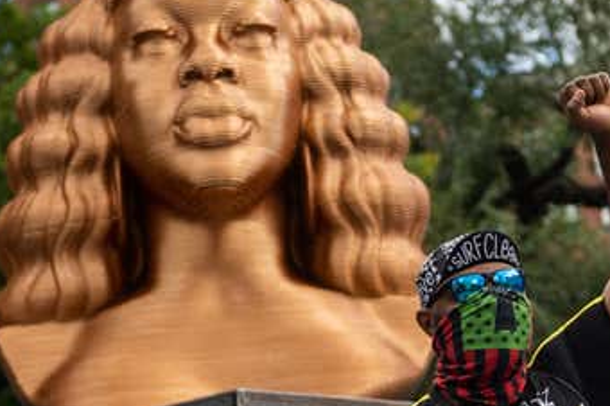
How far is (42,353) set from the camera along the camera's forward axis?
606 cm

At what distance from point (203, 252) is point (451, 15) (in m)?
11.3

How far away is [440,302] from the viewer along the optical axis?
3.06 metres

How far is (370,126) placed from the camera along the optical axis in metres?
6.40

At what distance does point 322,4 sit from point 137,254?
1187mm

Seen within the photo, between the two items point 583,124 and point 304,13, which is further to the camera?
point 304,13

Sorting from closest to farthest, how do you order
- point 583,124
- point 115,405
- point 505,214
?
1. point 583,124
2. point 115,405
3. point 505,214

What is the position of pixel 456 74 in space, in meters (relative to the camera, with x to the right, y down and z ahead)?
(1.49, -1.26, 17.20)

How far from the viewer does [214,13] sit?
6193 mm

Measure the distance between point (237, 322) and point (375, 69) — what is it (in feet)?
3.98

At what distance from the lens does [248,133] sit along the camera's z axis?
6095 millimetres

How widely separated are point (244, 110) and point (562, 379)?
3.19 metres

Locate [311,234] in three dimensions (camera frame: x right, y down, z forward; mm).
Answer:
(23, 115, 6331)

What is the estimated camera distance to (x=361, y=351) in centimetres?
585

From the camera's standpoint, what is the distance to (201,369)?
5920 millimetres

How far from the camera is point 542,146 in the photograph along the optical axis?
1812 cm

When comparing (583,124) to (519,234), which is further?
(519,234)

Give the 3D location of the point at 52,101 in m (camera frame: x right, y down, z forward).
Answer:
(-0.94, -0.38, 6.44)

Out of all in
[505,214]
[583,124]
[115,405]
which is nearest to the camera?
[583,124]

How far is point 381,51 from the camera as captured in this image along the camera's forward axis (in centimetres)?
1771

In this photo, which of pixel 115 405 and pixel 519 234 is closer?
pixel 115 405

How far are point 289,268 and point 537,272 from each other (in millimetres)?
9200

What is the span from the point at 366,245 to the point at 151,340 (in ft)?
2.81
